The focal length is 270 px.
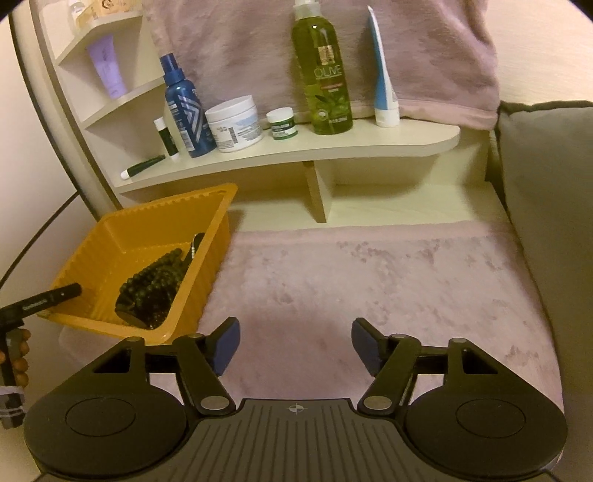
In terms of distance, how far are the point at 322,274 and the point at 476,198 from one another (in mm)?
236

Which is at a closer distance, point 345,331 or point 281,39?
point 345,331

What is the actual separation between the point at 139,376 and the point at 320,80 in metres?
0.288

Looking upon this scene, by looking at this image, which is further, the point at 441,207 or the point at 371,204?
the point at 371,204

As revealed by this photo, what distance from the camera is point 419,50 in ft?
0.719

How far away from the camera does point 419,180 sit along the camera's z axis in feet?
1.156

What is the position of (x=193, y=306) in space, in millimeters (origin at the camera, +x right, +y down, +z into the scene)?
(-93, 45, 246)

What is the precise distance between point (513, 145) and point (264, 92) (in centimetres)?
30.2

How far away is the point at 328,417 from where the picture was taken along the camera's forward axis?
0.175 ft

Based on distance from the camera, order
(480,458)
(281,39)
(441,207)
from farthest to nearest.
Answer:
(441,207)
(281,39)
(480,458)

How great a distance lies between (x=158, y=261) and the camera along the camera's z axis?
0.311 m

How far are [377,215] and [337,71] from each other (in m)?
0.176

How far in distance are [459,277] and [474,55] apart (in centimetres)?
24.7

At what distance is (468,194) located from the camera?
31.8 cm

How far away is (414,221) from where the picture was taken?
304 millimetres

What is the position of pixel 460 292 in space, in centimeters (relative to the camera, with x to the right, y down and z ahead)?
(15.1, 3.1, 21.8)

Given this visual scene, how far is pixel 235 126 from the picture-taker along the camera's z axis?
0.981 feet

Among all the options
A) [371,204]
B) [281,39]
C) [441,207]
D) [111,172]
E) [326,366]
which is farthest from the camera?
[111,172]

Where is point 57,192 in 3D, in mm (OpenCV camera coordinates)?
(-523, -145, 440)

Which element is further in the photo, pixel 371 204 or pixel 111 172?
pixel 111 172

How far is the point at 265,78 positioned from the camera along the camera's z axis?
0.294 meters

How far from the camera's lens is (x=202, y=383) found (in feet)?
0.212

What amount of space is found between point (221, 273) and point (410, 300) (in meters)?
0.204
